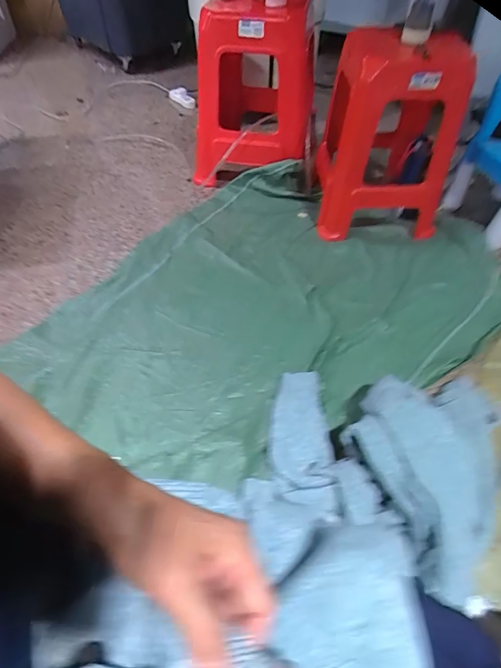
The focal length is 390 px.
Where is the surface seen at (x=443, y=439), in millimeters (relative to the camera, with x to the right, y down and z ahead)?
(345, 189, 696)

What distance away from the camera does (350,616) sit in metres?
0.31

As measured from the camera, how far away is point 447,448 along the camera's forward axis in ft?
2.26

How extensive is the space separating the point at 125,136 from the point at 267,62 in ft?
1.91

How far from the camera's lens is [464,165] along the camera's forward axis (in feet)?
3.61

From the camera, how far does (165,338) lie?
0.97 m

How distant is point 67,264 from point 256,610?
3.644 feet

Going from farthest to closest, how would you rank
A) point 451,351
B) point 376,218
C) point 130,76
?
point 130,76, point 376,218, point 451,351

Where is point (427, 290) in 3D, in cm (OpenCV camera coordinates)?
(46.7, -11.5, 102.5)

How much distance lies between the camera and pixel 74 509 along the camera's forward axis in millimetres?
248

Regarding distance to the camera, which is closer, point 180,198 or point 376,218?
point 376,218

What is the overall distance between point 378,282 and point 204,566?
0.94 meters

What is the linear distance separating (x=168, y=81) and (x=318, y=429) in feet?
5.85

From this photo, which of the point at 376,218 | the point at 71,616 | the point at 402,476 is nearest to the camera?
the point at 71,616

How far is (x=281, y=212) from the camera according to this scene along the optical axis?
1249mm

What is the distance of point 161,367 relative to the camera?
93.0 centimetres

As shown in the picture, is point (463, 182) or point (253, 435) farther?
point (463, 182)

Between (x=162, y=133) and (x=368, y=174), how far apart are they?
32.64 inches

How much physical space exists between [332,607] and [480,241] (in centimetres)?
110.0

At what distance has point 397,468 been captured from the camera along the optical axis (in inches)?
25.60

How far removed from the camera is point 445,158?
39.61 inches

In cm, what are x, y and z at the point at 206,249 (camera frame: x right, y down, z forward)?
(-13.3, -25.5, 116.5)
